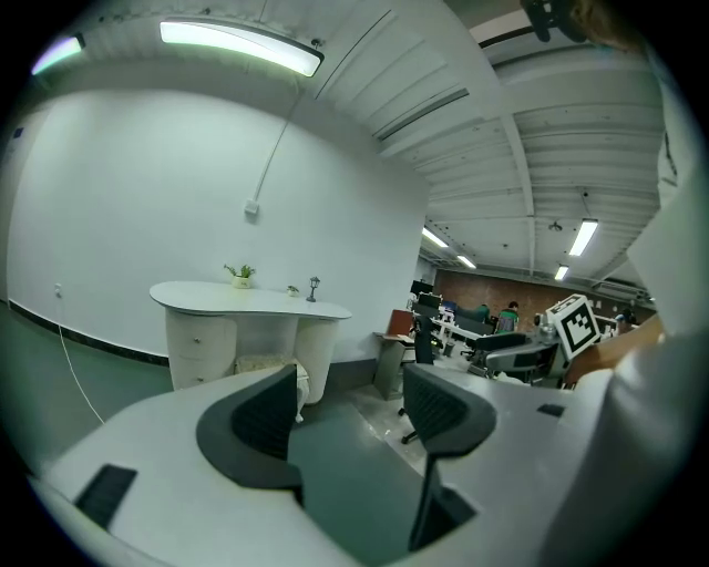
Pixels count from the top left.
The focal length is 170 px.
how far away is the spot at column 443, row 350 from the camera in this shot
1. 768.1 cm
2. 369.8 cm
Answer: 2
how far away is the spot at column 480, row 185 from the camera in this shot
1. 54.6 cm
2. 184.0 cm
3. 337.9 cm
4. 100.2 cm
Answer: 2
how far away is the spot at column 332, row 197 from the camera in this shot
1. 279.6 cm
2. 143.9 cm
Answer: 2
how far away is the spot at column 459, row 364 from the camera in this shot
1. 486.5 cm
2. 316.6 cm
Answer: 2
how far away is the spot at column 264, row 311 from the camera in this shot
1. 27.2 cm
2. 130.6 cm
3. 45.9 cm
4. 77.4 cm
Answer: 4
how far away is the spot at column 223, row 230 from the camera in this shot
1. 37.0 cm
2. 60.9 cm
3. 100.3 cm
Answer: 3
